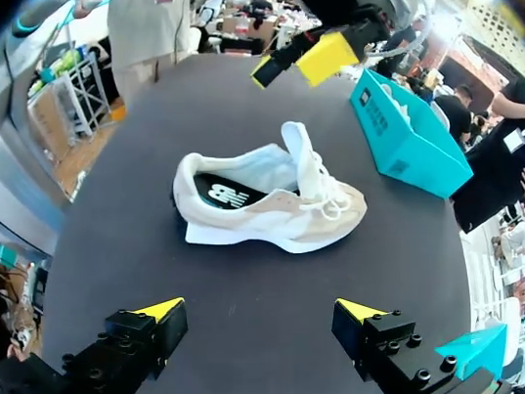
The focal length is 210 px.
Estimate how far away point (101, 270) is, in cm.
24.5
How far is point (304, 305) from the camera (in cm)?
27.4
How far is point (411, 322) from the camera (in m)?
0.062
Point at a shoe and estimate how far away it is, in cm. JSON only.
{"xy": [278, 197], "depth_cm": 21.5}
